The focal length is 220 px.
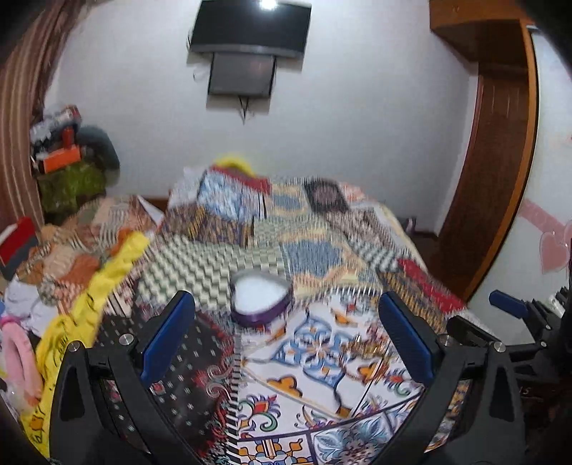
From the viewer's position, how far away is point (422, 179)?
166.5cm

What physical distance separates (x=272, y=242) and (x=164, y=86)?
1.34 m

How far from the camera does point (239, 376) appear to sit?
7.66 inches

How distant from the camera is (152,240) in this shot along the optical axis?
1.531ft

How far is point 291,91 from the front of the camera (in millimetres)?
1216

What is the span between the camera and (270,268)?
398 mm

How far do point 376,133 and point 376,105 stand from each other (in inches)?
8.50

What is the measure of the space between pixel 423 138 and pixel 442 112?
36.9cm

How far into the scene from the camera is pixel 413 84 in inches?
48.71

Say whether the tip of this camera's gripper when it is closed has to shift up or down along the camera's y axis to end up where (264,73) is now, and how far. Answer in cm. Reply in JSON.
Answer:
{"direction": "up", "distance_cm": 98.2}

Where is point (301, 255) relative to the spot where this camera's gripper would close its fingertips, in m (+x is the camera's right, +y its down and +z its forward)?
(0.030, 0.016, 0.310)

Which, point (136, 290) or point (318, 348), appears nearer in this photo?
point (318, 348)

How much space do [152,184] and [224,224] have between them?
1180mm

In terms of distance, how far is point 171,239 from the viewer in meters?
0.43

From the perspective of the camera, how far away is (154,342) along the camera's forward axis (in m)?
0.07

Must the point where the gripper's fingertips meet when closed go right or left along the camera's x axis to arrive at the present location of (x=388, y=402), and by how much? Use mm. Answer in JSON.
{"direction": "right", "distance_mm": 94}

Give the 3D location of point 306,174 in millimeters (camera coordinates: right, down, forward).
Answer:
(138, -394, 1516)

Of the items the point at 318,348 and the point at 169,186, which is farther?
the point at 169,186

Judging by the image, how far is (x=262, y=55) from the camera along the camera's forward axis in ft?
3.33

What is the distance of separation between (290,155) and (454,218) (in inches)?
64.69

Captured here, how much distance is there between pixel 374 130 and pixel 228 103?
103.4 cm

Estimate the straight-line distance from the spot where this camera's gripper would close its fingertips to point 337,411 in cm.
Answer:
13.0

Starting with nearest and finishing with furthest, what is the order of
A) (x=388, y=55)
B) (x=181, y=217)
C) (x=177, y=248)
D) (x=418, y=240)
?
(x=177, y=248), (x=181, y=217), (x=388, y=55), (x=418, y=240)

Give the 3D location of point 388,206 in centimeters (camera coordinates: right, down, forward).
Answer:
(87.8, -21.0, 175.0)

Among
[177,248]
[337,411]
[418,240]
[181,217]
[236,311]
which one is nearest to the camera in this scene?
[337,411]

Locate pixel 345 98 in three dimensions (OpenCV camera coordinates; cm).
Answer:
(40.1, -90.2, 127.3)

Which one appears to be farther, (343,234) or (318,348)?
(343,234)
